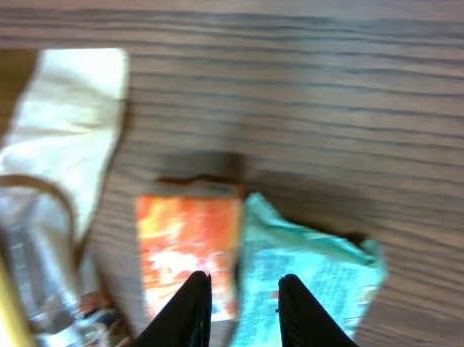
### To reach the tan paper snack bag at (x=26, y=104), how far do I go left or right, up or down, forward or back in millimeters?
Estimate: 105 millimeters left, 36 millimeters up and 78 millimeters forward.

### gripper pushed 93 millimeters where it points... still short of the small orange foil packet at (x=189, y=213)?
No

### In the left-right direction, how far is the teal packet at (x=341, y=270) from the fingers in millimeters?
Looks like 45 millimeters right.

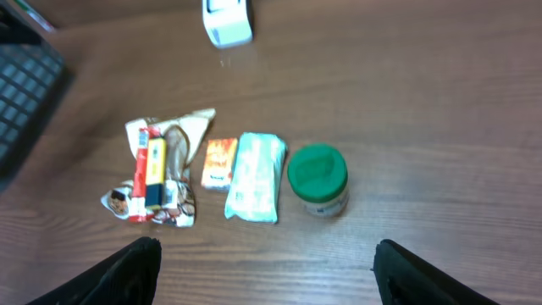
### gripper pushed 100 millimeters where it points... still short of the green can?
Yes

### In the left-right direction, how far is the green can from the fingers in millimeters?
Looks like 52 millimeters right.

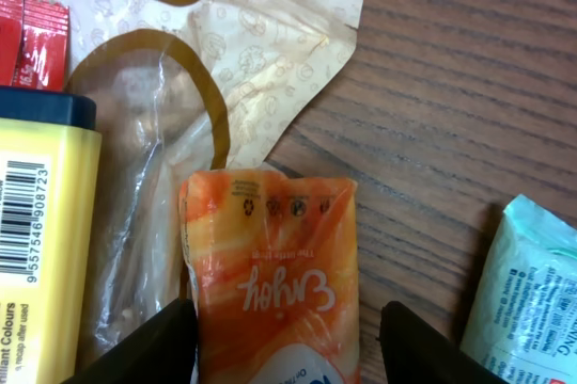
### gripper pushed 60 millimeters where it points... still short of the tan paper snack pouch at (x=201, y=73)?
No

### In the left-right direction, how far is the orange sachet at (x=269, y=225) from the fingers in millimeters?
Looks like 5 millimeters left.

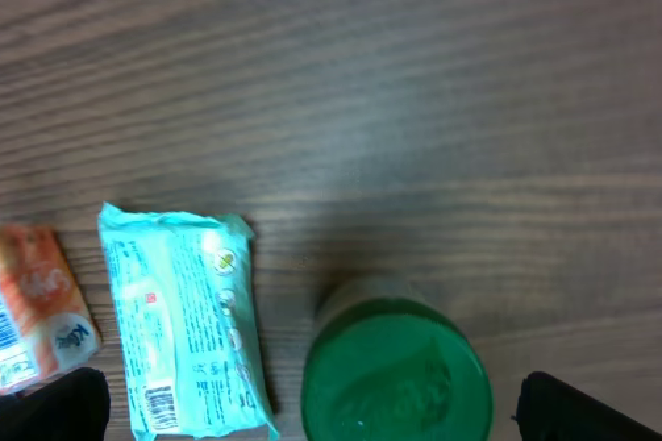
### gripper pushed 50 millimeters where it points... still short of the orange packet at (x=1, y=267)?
Yes

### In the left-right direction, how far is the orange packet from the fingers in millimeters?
Looks like 141 millimeters left.

